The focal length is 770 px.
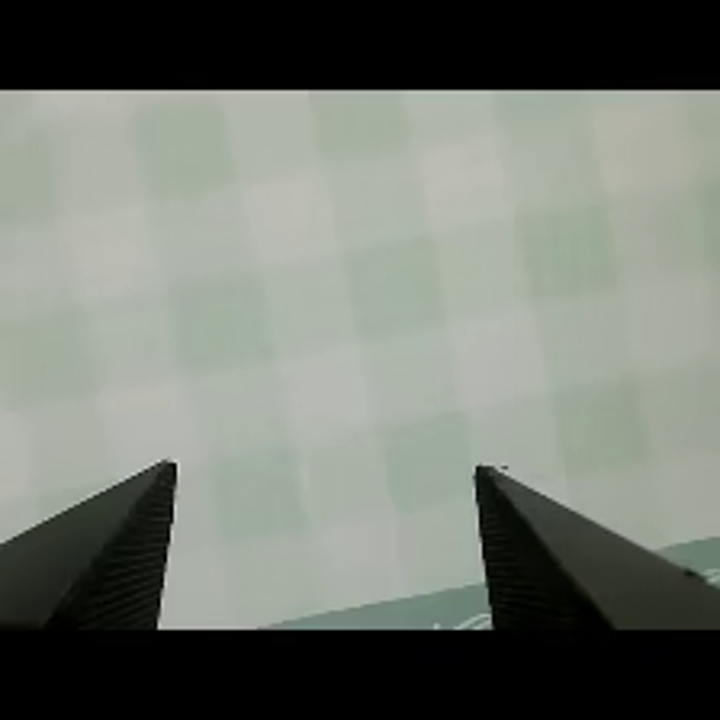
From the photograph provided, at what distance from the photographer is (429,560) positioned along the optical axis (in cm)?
34.3

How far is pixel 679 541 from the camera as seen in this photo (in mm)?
342

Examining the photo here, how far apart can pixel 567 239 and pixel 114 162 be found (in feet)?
0.66

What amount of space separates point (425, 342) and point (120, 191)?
0.15 metres

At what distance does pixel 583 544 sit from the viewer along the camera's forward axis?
0.287 feet

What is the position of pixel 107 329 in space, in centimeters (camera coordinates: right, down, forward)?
(-10.0, -1.9, 33.9)

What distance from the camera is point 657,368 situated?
33.9 cm

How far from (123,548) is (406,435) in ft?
0.84

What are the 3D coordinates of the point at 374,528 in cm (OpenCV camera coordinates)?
(1.7, 6.9, 34.3)

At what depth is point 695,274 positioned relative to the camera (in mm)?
337

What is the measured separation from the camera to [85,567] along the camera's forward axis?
8.0 cm

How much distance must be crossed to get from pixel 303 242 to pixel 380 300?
4.2 centimetres

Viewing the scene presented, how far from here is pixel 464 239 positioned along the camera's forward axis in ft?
1.10

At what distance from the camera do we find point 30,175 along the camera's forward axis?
1.106 ft

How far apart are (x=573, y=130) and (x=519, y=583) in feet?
0.93

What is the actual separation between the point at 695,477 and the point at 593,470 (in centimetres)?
4.6

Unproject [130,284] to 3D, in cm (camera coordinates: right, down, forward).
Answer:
(-9.0, -3.9, 33.9)

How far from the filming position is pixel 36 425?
0.34m
